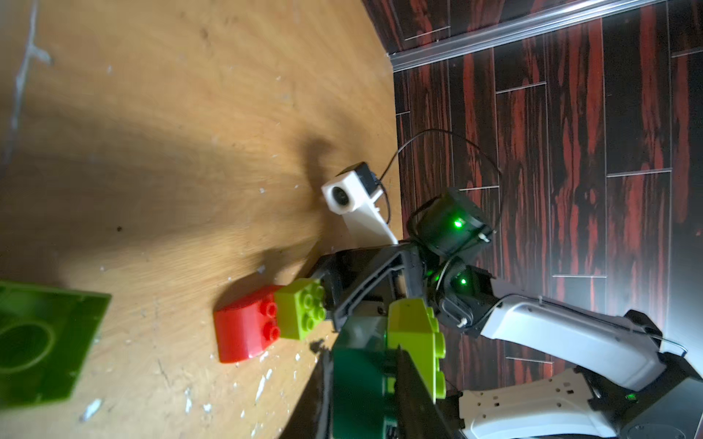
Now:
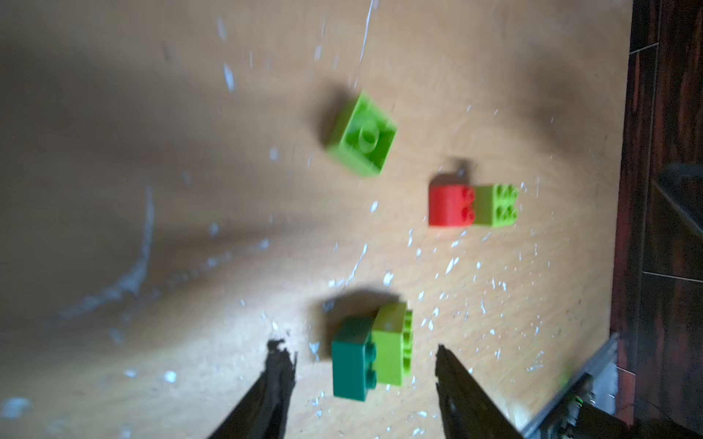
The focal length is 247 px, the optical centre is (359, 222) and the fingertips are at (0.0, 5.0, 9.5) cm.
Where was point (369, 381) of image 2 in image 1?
out of view
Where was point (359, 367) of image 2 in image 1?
out of view
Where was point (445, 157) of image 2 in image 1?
[235, 260]
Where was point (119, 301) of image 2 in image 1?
out of view
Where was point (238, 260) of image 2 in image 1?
out of view
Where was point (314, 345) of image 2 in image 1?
out of view
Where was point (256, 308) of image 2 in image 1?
out of view
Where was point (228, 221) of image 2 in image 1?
out of view
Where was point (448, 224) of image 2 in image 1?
[247, 353]
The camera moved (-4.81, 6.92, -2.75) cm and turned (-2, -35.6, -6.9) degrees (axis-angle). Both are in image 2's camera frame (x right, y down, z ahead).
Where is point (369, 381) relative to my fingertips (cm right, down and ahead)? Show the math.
Same point in image 1: out of view, so can't triangulate
Estimated depth ≈ 14.5 cm
Right of the camera ≈ 0.6 cm
Down from the camera ≈ 8.8 cm
From the fingertips = (right, down, depth) - fingertips = (0.6, 8.8, 14.5) - (0.0, 5.0, 9.5) = (0.6, 3.8, 5.0) cm
Between the fingers? no
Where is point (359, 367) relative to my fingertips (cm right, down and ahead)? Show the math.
Same point in image 1: out of view, so can't triangulate
Estimated depth ≈ 14.0 cm
Right of the camera ≈ 0.0 cm
Down from the camera ≈ 7.7 cm
From the fingertips = (right, down, depth) - fingertips = (0.0, 7.7, 14.0) - (0.0, 5.0, 9.5) = (0.0, 2.7, 4.5) cm
Between the fingers? no
